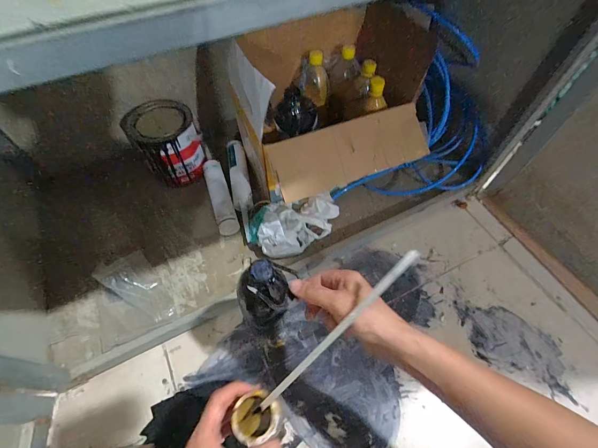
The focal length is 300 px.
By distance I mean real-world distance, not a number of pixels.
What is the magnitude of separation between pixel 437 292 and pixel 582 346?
30.4 centimetres

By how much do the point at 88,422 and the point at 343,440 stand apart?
18.61 inches

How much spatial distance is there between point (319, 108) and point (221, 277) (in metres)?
0.480

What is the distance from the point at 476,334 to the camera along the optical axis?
25.79 inches

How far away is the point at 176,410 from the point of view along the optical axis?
57.3 centimetres

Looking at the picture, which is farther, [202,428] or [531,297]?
[531,297]

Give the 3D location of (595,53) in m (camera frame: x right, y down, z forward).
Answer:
(0.522, -0.301, 0.531)

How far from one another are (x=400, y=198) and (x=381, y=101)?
0.261 meters

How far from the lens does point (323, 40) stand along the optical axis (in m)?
0.688

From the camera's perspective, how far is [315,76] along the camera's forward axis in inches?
28.64

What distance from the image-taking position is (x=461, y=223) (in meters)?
0.797

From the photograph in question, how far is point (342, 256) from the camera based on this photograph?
29.26 inches

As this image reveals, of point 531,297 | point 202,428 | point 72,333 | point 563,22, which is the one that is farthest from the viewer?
point 531,297

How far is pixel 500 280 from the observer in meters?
0.716

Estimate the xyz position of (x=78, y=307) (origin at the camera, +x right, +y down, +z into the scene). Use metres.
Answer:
(-0.462, 0.175, 0.631)

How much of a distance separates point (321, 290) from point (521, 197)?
28.50 inches

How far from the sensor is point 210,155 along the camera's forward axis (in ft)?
2.786

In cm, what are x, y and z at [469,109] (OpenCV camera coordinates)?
(39.7, -26.7, 70.2)

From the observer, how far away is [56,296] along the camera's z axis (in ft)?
2.055

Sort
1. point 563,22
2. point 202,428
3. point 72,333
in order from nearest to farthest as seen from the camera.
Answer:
point 202,428 < point 563,22 < point 72,333

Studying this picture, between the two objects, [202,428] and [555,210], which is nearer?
[202,428]

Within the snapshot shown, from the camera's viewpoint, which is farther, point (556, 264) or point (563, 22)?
point (556, 264)

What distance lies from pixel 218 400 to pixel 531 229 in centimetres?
83.9
